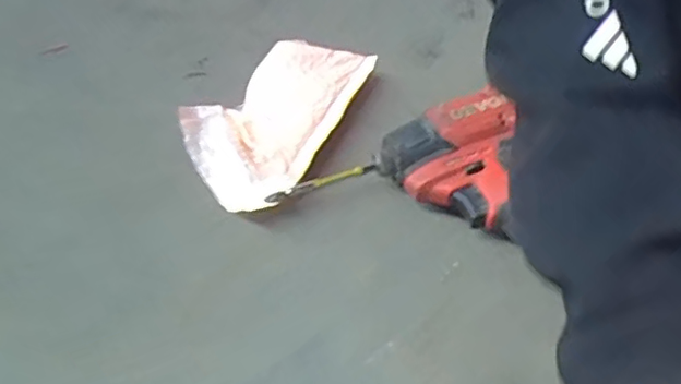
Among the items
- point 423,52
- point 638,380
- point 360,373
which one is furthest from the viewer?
point 423,52

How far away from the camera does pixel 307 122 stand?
0.520 m

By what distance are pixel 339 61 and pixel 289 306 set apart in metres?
0.240

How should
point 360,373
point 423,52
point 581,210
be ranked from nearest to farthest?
point 581,210, point 360,373, point 423,52

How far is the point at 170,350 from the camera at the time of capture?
1.380ft

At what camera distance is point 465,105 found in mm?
474

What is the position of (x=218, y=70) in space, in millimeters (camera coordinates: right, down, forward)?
(-128, -128, 688)

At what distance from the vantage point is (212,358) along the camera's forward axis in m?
0.414

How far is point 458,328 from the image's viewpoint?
41.5cm

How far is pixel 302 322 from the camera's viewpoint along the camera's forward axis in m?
0.420

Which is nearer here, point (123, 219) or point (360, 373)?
point (360, 373)

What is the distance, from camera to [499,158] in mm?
453

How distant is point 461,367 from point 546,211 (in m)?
0.189

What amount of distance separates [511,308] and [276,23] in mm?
452

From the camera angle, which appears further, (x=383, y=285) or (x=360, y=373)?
(x=383, y=285)

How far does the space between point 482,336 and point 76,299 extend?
0.901 ft

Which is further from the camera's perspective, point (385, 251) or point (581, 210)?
point (385, 251)

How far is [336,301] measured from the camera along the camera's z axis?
16.91 inches

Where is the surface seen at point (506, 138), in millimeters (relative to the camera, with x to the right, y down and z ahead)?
(116, -38, 458)

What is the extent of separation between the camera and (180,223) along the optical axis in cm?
50.0

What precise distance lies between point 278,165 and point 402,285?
0.431 ft

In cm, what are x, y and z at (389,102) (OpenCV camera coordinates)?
(4.2, -7.8, 57.0)

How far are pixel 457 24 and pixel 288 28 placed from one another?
0.667 feet
